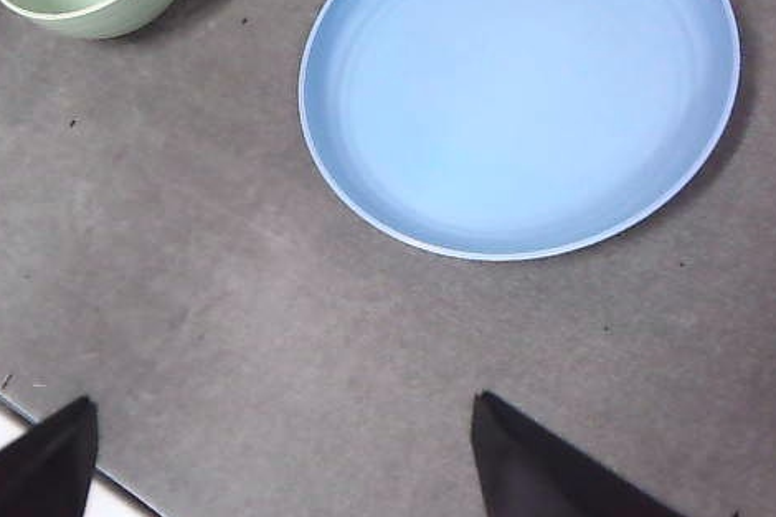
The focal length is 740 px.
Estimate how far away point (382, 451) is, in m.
0.34
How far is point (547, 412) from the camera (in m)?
0.32
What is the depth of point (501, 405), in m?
0.12
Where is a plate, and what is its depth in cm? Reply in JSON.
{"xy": [519, 71], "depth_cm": 37.4}
